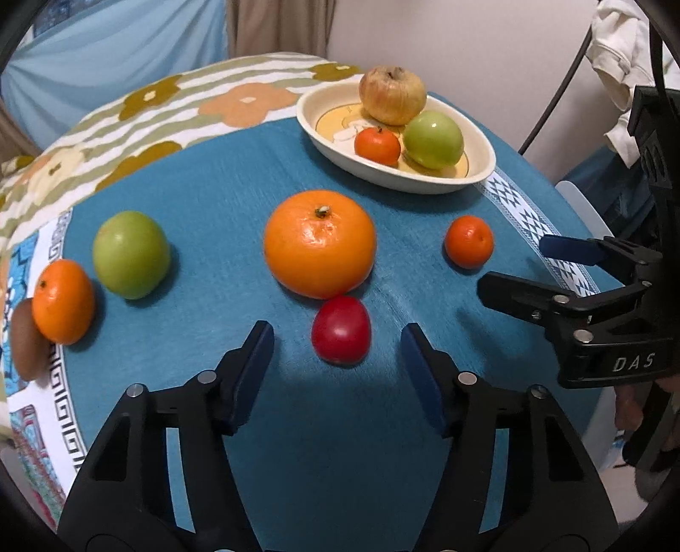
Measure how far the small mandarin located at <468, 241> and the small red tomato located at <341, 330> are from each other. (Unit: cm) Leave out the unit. 10.0
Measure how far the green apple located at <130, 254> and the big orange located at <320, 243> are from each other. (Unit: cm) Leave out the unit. 10.5
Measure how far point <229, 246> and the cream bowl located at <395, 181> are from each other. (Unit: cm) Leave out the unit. 12.1
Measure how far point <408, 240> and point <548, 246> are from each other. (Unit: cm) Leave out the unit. 11.8
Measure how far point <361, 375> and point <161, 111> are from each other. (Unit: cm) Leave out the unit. 90.6
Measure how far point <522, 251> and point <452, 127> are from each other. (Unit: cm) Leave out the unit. 12.4
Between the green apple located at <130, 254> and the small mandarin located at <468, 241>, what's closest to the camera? green apple
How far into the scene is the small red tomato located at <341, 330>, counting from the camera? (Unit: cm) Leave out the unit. 11.5
